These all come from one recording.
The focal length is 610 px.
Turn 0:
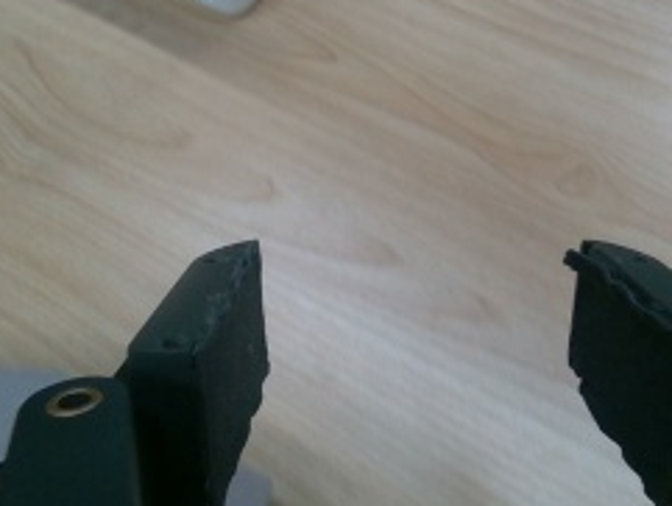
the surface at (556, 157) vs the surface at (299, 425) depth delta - 3 cm
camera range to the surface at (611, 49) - 23 cm
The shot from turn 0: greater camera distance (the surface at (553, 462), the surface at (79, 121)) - The surface at (79, 121)
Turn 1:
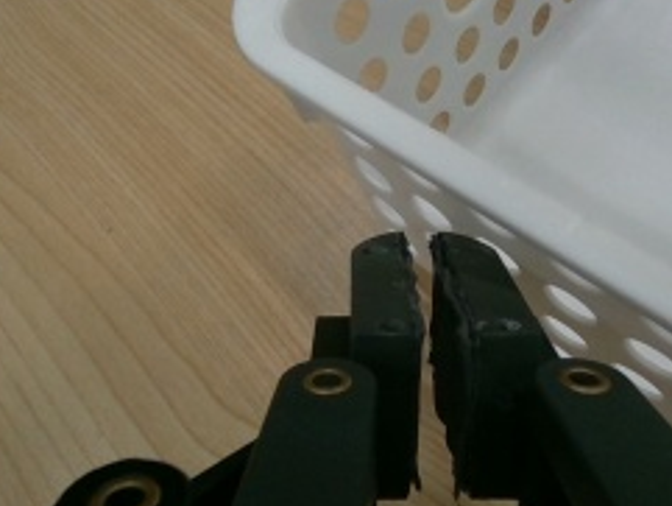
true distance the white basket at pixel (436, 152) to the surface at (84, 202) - 15 cm
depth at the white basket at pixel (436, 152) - 7 cm
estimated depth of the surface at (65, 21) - 24 cm
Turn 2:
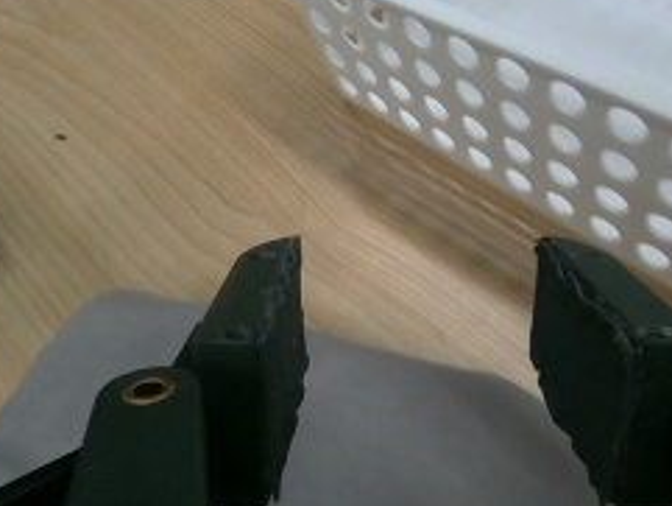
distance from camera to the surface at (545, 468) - 14 cm
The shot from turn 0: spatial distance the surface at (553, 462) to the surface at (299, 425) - 7 cm
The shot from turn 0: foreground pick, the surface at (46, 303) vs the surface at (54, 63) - The surface at (46, 303)
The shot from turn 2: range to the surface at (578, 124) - 13 cm
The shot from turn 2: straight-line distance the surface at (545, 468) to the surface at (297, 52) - 18 cm
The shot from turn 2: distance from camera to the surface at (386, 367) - 15 cm
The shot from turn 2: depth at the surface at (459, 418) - 15 cm
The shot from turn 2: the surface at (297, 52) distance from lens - 25 cm
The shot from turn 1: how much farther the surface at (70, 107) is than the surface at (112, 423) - 6 cm
